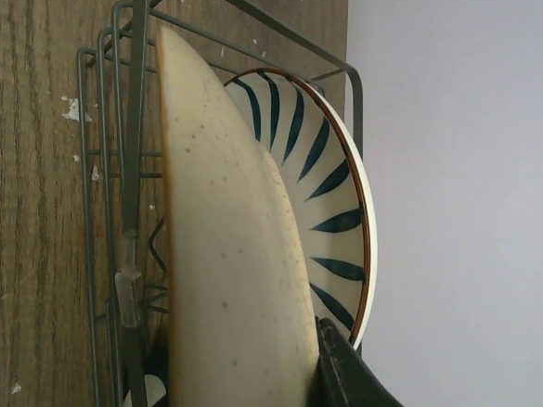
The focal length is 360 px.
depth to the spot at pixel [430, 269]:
20.8 inches
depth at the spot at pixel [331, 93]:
22.4 inches
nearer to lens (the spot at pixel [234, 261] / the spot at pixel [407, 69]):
The spot at pixel [234, 261]
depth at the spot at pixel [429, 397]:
20.6 inches
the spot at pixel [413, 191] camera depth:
21.5 inches
